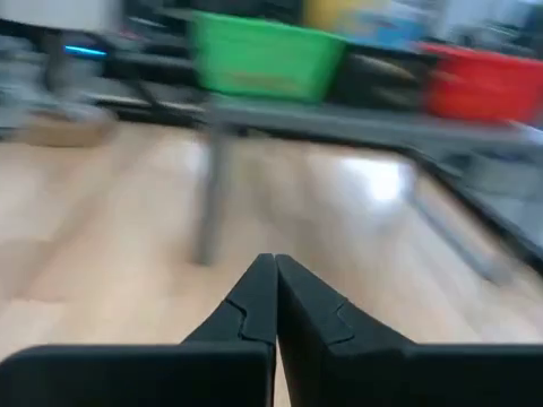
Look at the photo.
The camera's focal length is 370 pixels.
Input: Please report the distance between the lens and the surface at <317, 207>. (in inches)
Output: About 20.4 inches
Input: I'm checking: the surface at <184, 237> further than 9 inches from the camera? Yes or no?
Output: Yes
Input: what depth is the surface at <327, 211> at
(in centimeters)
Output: About 50.8 centimeters
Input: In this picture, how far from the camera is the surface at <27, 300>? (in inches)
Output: About 11.1 inches
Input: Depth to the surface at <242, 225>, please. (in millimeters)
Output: About 441 millimeters
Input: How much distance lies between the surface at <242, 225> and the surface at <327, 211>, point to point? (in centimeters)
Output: About 13.1 centimeters
